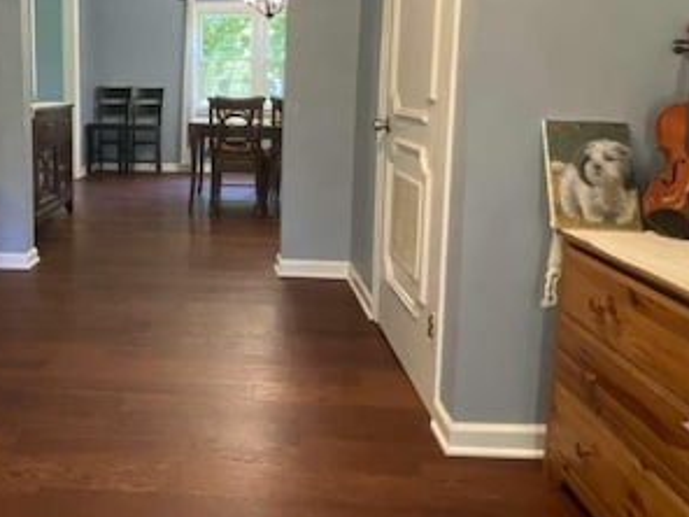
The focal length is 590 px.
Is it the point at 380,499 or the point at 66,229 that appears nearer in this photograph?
the point at 380,499

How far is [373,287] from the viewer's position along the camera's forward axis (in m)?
2.90

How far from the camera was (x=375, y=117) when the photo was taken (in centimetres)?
276

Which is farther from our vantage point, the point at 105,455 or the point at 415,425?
the point at 415,425

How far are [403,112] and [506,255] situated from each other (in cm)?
77

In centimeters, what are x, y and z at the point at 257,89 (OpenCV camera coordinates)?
(-104, -201, 678)

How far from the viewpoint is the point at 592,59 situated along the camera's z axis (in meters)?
1.74

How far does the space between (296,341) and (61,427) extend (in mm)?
1039

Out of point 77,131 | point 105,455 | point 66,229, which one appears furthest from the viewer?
point 77,131

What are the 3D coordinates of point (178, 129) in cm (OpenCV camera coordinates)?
(-200, -155, 675)

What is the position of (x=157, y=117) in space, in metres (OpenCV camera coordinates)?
(-2.19, -1.64, 6.51)

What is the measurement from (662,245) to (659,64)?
535 mm

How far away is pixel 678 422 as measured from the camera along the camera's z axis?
4.56ft

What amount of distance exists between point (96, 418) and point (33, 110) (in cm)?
230

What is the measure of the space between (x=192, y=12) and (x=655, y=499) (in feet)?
20.7

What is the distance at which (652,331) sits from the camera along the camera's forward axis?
142 centimetres

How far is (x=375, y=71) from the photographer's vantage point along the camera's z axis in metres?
2.72

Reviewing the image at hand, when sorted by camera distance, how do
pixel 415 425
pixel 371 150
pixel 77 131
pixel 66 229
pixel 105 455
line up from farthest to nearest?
1. pixel 77 131
2. pixel 66 229
3. pixel 371 150
4. pixel 415 425
5. pixel 105 455

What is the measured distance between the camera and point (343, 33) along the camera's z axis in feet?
10.0

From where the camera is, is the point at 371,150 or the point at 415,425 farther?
the point at 371,150

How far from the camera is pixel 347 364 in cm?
244

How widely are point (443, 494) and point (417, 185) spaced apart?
97 cm

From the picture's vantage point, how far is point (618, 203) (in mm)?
1771
